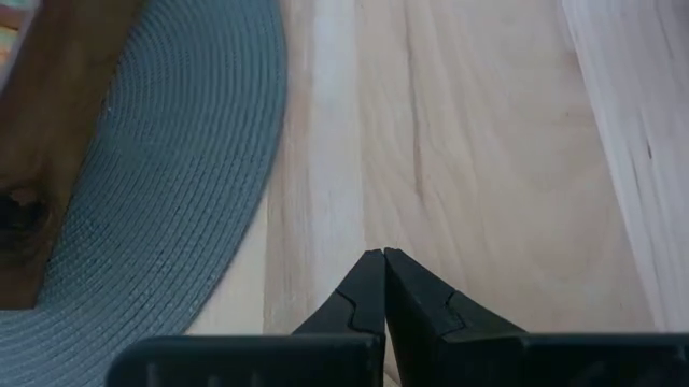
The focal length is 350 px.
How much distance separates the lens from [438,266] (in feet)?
0.474

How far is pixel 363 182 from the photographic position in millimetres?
166

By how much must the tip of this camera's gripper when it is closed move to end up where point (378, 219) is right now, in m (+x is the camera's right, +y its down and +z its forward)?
(0.004, -0.009, 0.049)

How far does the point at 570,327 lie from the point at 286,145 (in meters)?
0.147

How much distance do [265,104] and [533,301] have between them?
0.159 m

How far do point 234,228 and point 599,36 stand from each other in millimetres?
194

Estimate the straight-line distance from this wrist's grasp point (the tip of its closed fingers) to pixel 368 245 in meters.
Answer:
0.046

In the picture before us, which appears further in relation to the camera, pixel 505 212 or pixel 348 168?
pixel 348 168

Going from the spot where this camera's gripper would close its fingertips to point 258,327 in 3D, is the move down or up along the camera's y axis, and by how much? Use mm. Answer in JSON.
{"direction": "down", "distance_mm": 40}

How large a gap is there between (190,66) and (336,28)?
0.095m

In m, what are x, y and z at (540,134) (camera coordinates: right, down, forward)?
(0.084, -0.027, 0.150)

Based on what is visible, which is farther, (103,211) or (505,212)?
(103,211)

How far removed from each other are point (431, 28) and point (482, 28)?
0.026 m

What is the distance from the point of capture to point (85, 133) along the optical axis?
8.33 inches

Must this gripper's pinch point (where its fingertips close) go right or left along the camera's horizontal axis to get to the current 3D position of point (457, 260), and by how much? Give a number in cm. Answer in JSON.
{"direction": "right", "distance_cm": 3.5}

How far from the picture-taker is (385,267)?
0.090 meters

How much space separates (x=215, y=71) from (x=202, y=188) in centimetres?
7.4

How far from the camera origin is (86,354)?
0.176 metres

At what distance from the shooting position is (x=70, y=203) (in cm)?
21.0

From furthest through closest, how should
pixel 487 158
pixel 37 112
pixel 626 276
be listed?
1. pixel 37 112
2. pixel 487 158
3. pixel 626 276

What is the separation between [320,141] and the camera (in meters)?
0.178

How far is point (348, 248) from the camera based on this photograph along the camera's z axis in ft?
0.517

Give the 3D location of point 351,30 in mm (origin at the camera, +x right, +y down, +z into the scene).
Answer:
(2, -92, 192)

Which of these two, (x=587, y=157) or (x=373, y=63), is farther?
(x=373, y=63)

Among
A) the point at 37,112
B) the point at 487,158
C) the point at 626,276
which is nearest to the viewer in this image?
the point at 626,276

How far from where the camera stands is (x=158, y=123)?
21.0cm

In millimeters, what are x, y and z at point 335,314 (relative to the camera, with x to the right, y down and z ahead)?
(-2, 22, 65)
